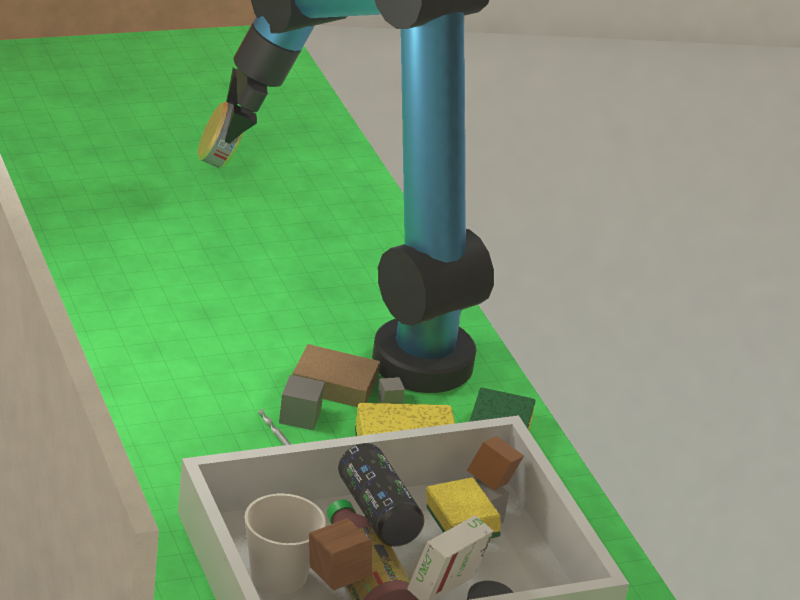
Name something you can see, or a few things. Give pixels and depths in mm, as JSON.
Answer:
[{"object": "can", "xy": [381, 495], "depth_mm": 2418}, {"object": "box", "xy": [339, 374], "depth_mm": 2738}]

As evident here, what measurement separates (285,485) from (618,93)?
2956 mm

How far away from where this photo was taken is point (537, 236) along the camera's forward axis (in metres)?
4.77

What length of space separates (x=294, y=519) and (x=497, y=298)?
6.989 ft

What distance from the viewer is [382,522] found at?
239.8cm

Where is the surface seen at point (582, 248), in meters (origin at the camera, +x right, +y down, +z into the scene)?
(0.378, -0.107, 4.748)

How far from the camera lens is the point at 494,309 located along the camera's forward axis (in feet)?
14.82

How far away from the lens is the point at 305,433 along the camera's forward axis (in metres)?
2.68

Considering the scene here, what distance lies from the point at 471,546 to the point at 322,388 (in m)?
0.40

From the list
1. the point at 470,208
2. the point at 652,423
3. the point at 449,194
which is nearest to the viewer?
the point at 449,194

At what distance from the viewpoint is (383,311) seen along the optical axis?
2.91 m

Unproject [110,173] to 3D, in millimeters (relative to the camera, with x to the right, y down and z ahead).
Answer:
(-393, -172, 3116)

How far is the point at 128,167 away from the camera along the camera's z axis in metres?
3.13

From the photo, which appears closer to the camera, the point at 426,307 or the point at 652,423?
the point at 426,307

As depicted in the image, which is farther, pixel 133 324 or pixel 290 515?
pixel 133 324

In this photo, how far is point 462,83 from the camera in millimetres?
2642

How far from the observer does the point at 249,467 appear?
2.51 m

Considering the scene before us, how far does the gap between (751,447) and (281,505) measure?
1.94 m
